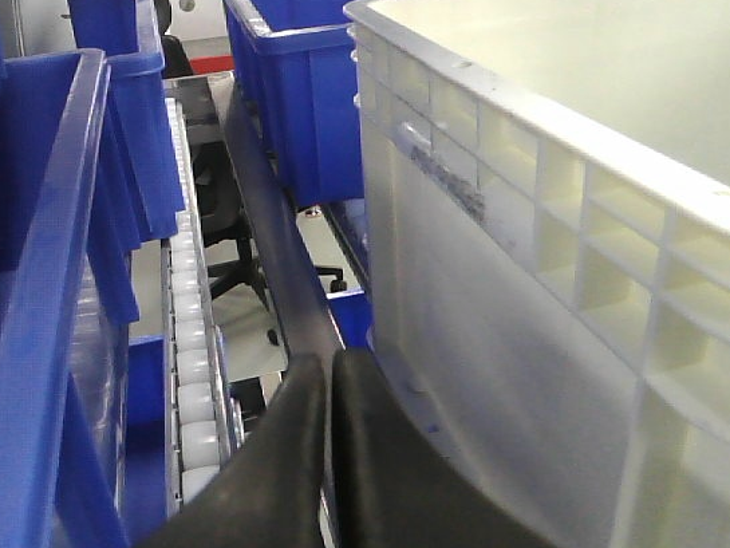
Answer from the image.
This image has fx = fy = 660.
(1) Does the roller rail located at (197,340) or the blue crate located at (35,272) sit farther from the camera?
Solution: the roller rail
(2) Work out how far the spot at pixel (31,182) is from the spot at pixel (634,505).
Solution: around 0.478 m
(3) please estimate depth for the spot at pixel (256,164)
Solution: around 0.714 m
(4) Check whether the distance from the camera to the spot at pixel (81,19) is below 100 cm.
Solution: yes
